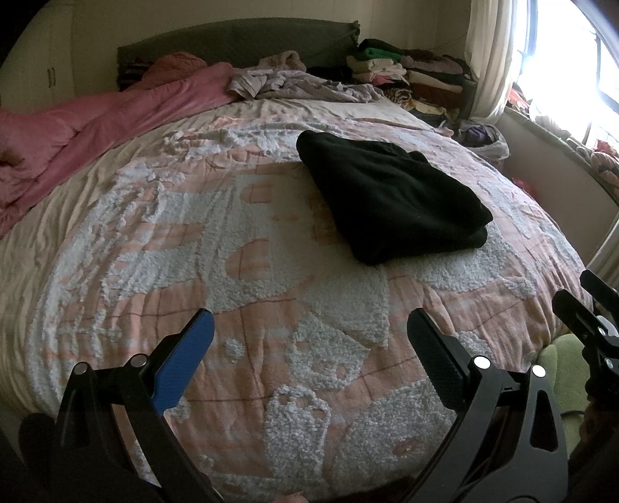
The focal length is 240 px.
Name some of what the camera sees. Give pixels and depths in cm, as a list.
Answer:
- bed (155, 248): 23.0 cm
- folded black garment (391, 197): 22.0 cm

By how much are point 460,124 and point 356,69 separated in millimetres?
918

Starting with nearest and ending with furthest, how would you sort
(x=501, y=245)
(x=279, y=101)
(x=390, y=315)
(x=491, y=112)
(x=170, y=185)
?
(x=390, y=315), (x=501, y=245), (x=170, y=185), (x=279, y=101), (x=491, y=112)

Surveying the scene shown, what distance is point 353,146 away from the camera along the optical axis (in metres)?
0.33

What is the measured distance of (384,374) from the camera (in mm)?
162

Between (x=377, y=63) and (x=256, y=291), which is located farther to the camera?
(x=377, y=63)

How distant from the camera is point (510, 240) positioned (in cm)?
27.5

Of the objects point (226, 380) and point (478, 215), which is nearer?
point (226, 380)

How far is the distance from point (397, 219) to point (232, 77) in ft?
3.43

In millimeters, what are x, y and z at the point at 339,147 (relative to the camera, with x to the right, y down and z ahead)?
(41, -134, 301)

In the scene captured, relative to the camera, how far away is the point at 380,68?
4.339ft

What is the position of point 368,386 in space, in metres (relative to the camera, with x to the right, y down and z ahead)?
(0.046, 0.107, 0.155)

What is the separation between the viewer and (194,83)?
0.75 m

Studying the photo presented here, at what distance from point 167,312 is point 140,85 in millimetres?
1793

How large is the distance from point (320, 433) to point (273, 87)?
1.13 meters

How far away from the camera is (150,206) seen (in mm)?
279

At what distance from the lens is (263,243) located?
244 mm

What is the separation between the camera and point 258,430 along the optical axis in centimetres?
12.8
